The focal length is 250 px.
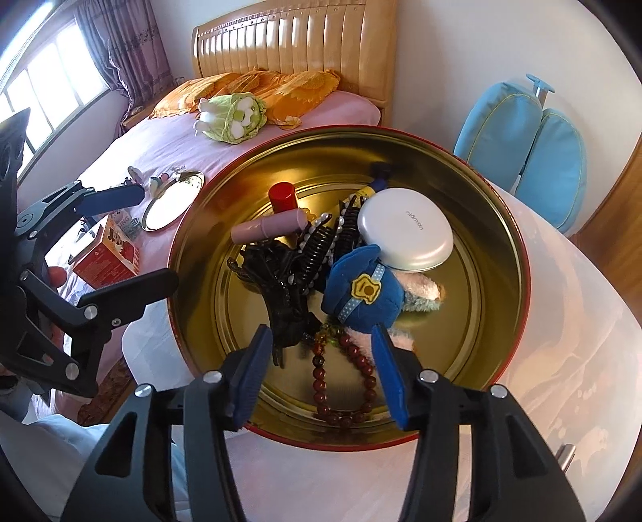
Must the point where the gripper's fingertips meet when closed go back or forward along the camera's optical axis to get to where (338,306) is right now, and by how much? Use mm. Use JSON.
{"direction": "forward", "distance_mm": 43}

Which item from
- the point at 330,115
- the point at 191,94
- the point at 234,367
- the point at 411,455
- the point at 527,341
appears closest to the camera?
the point at 234,367

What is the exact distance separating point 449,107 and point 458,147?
1.492 ft

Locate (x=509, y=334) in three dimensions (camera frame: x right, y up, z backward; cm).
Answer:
(11.4, -4.1, -11.5)

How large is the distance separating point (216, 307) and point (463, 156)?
26.98 inches

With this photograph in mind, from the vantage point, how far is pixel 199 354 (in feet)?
0.476

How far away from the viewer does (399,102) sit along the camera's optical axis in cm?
92.6

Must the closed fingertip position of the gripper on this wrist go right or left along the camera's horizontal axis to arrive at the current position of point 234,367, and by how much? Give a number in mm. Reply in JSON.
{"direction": "left", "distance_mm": 35}

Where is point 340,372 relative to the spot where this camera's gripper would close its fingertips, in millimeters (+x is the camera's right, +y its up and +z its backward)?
(12, -47, -56)

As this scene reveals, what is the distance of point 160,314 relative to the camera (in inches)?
8.73

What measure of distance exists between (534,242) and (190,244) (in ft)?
1.269

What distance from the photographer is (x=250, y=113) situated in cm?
73.3

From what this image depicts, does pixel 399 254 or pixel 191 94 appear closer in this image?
pixel 399 254

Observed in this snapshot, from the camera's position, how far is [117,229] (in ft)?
1.655

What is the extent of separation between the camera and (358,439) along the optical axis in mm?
100

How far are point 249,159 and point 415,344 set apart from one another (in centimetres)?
22.6

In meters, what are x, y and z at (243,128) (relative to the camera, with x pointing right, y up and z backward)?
(-0.291, 0.503, -0.754)

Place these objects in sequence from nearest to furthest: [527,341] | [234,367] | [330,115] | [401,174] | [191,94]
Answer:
1. [234,367]
2. [527,341]
3. [401,174]
4. [330,115]
5. [191,94]

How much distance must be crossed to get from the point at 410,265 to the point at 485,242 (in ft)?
0.289

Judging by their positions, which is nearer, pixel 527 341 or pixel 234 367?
pixel 234 367

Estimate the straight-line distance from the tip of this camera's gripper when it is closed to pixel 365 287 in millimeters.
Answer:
50

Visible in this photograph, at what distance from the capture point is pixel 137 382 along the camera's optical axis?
0.597 feet

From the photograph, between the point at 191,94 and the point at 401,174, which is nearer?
the point at 401,174

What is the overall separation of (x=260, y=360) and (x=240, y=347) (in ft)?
0.403

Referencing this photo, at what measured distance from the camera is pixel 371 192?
25.3 cm

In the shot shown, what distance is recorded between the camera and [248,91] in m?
0.965

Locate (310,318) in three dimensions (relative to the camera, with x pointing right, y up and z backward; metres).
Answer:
(-0.011, -0.040, -0.191)
